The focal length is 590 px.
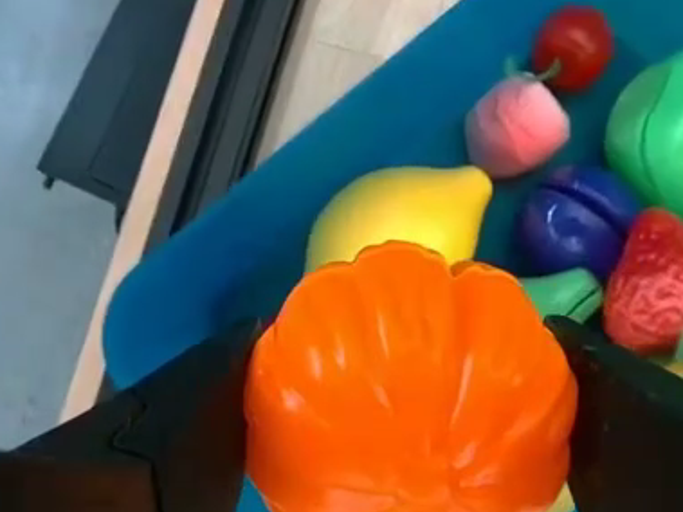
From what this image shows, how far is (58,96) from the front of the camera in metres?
1.077

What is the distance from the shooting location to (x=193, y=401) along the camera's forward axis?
71mm

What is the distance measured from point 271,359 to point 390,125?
90mm

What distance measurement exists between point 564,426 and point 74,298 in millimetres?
1091

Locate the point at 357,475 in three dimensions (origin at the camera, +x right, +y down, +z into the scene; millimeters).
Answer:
(2, 28, 75)

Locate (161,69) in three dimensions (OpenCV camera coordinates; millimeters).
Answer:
(-168, -174, 541)

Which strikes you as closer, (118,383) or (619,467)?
(619,467)

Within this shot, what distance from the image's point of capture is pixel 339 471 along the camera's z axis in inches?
2.98

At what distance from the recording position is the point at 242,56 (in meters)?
0.182

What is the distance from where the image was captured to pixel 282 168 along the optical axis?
0.129 metres

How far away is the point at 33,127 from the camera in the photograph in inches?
42.33

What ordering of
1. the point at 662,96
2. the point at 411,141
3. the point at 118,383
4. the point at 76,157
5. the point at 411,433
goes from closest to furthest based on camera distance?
the point at 411,433 < the point at 118,383 < the point at 662,96 < the point at 411,141 < the point at 76,157

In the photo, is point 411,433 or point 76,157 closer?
point 411,433

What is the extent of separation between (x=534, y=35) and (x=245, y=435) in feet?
0.487

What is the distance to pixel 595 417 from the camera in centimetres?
8.2

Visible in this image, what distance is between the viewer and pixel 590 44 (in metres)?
0.171

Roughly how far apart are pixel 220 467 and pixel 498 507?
37 mm

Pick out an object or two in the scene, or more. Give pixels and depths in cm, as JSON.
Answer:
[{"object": "ribbed orange toy pumpkin", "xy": [411, 399], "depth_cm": 7.4}]
